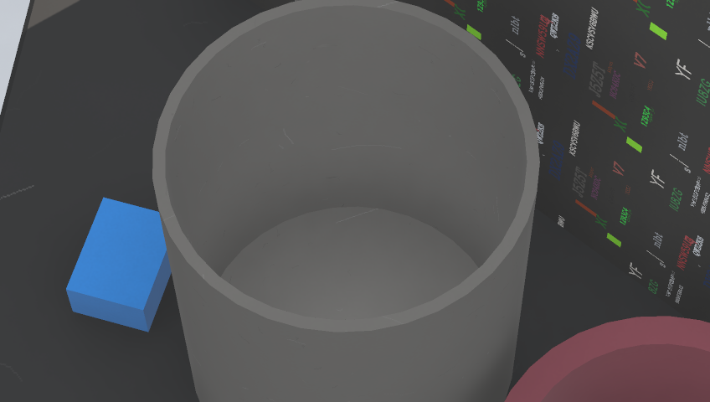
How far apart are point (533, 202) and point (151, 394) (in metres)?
0.146

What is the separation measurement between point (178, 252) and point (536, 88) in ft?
0.395

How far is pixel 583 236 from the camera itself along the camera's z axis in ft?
1.925

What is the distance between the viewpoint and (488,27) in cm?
53.8

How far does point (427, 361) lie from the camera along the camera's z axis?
484mm

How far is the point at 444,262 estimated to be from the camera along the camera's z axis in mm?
584

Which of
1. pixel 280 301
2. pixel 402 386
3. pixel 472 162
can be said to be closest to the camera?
pixel 402 386

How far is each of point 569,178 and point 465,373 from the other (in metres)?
0.084

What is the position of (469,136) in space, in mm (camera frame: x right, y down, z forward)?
(29, -16, 530)

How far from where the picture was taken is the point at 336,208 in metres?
0.593

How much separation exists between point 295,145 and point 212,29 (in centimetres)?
8.4

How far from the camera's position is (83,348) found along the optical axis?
0.577m

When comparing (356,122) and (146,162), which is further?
(146,162)

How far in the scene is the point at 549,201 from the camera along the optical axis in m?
0.586

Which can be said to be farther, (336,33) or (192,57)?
(192,57)

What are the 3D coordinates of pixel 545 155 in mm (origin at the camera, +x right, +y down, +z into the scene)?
(52, -13, 567)

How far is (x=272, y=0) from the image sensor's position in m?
0.620
